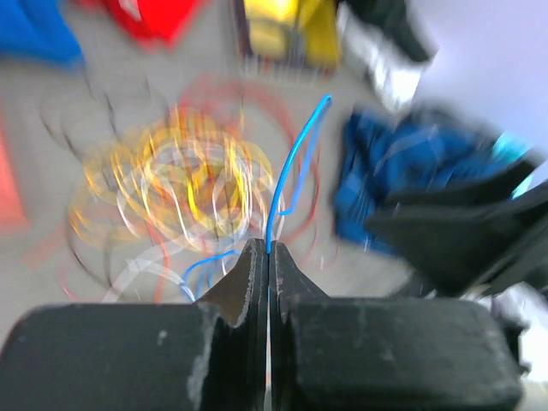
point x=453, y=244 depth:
221 mm
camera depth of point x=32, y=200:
359 mm
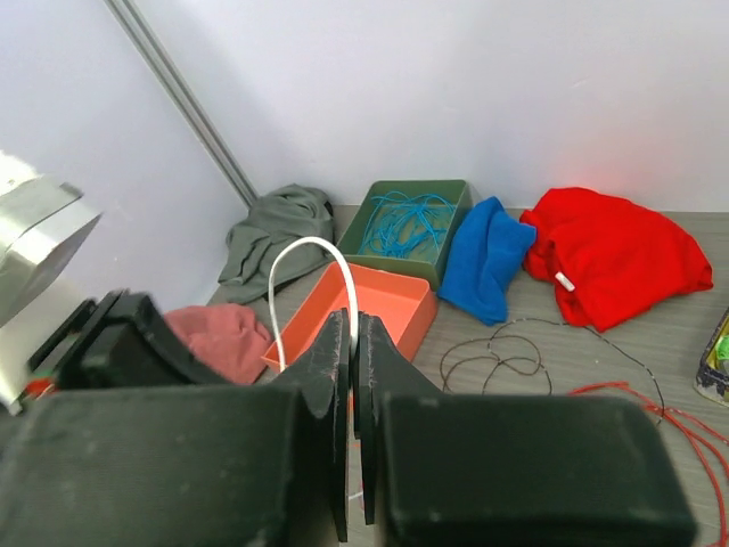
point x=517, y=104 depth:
606 mm
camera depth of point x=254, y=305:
810 mm
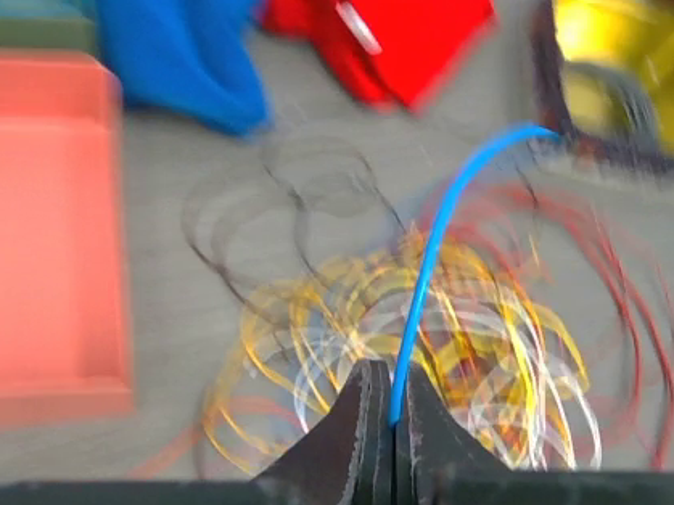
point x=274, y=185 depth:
448 mm
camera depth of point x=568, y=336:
448 mm
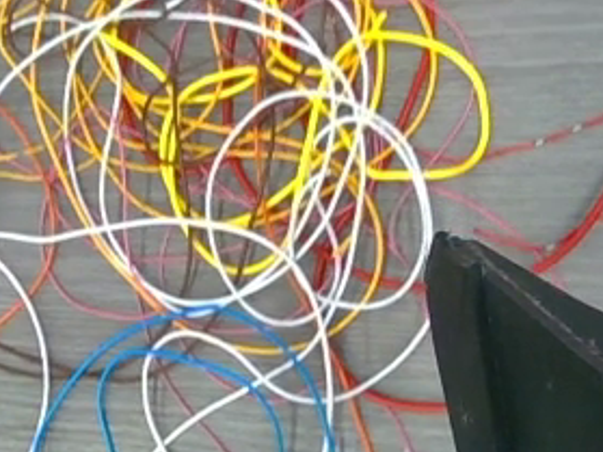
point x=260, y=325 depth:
313 mm
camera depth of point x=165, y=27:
371 mm
